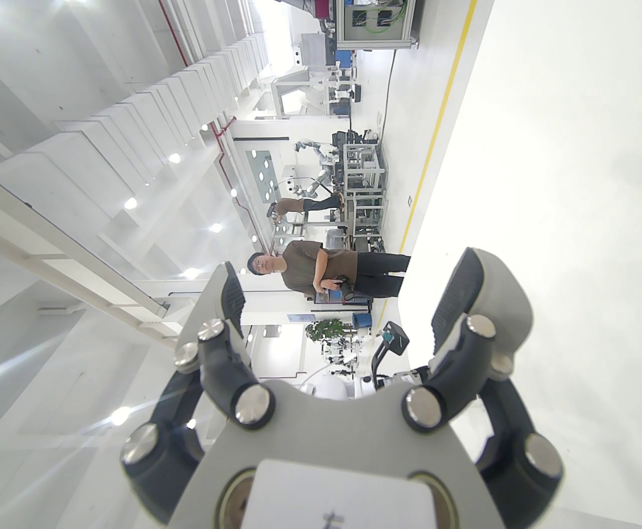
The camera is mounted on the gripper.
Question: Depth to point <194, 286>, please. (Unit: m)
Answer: 4.439 m

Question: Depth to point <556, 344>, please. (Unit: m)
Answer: 0.263 m

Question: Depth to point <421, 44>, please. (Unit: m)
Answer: 2.442 m

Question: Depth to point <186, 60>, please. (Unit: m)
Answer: 3.961 m

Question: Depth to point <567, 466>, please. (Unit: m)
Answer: 0.248 m

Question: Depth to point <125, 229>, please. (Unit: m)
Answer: 3.216 m

